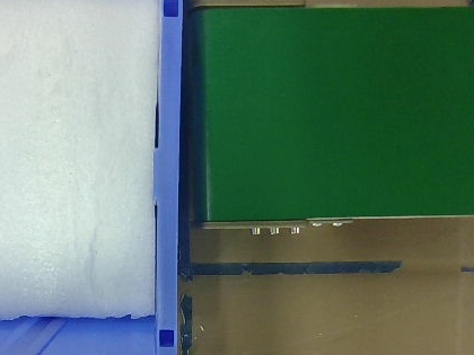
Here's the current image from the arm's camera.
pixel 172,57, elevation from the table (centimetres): 13.7
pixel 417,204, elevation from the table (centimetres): 7.2
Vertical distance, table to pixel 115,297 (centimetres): 3.1
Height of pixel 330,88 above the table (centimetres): 7.1
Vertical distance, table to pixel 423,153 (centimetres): 7.2
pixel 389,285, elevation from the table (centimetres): 0.0
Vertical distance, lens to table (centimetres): 43.9
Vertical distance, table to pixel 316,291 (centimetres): 0.0
